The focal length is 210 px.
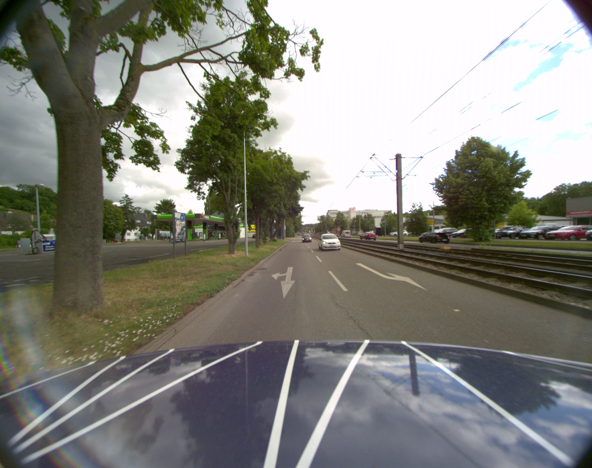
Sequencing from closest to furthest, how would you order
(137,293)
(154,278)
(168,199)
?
(137,293)
(154,278)
(168,199)

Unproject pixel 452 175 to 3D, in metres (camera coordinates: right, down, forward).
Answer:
(17.31, -6.79, 23.16)

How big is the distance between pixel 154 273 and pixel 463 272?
1041 centimetres

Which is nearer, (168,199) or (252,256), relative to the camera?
(252,256)

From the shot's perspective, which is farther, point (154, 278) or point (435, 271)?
point (435, 271)

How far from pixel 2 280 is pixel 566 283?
1741 cm

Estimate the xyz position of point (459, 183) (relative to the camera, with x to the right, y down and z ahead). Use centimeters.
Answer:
(1682, -550, 2154)

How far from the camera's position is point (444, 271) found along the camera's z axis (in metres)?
7.66

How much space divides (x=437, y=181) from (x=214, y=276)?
27550mm

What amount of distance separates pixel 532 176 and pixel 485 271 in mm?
21532

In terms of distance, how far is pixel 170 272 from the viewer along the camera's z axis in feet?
24.7

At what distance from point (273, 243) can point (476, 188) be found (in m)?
23.6

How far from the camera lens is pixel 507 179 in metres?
20.6

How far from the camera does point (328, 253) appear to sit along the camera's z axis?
17374 mm

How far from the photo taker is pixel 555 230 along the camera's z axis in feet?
69.5

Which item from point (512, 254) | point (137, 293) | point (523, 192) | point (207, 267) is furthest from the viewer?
point (523, 192)

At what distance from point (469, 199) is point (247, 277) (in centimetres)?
2467

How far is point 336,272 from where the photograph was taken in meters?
9.04

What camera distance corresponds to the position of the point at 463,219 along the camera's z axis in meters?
24.1

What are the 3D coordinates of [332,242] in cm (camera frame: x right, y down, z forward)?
(320, 59, 1880)

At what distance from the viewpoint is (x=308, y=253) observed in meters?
18.4

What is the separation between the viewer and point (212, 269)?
8.57 meters

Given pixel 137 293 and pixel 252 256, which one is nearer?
pixel 137 293
